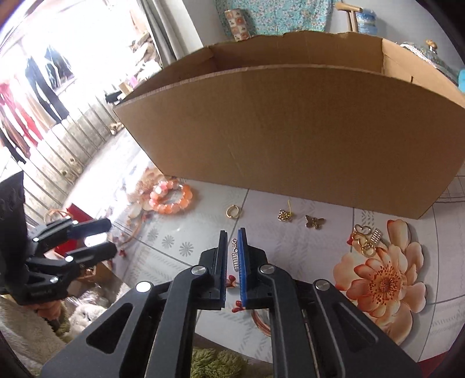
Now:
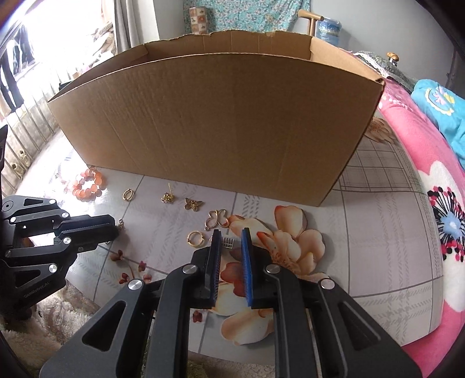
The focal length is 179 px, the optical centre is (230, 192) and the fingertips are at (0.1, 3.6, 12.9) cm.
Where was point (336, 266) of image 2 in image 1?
[431, 275]
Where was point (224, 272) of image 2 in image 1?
[350, 289]
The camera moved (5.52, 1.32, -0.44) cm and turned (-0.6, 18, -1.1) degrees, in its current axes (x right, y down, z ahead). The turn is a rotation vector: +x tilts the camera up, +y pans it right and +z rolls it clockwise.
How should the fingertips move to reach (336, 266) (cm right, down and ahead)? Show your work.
Same point in image 1: (431, 275)
Lens distortion: too large to triangulate
Estimated depth ~ 11.0 cm
Right of the camera ~ 8.1 cm
Down from the camera ~ 5.6 cm
Offset = (right, down, depth) - fingertips = (8.1, 5.6, 11.0) - (0.1, 3.6, 12.9) = (8.0, 2.0, -1.9) cm
Between the fingers? no
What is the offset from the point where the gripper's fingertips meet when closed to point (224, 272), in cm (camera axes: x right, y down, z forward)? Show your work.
Same point in image 1: (350, 289)
Lens distortion: too large to triangulate
Estimated depth ~ 11.8 cm
Right of the camera ~ -0.4 cm
Down from the camera ~ 5.7 cm
Offset = (right, down, depth) - fingertips = (-0.4, 5.7, 11.8) - (0.1, 3.6, 12.9) = (-0.5, 2.1, -1.1) cm
Between the fingers? maybe
